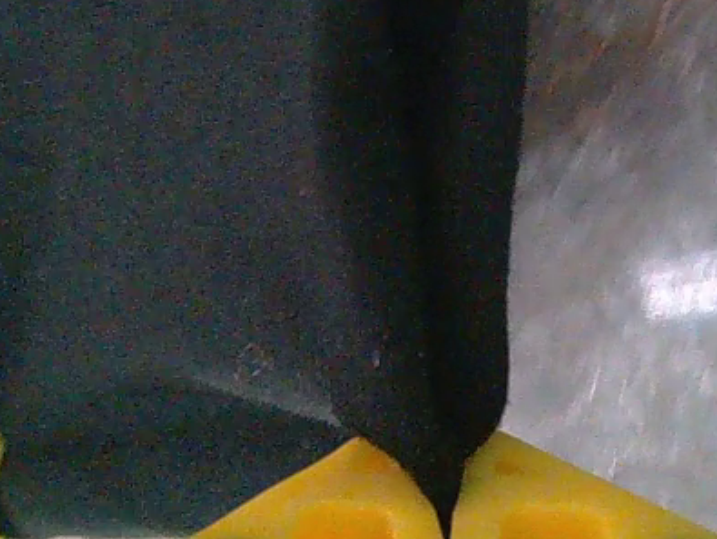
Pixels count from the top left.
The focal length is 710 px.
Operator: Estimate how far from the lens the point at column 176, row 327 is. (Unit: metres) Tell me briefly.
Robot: Looking through the camera, the point at column 176, row 327 is about 0.230 metres away.
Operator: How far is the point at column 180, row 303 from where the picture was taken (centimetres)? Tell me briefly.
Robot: Looking through the camera, the point at column 180, row 303 is about 22.7 centimetres away.
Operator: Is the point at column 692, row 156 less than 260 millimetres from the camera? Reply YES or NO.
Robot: YES
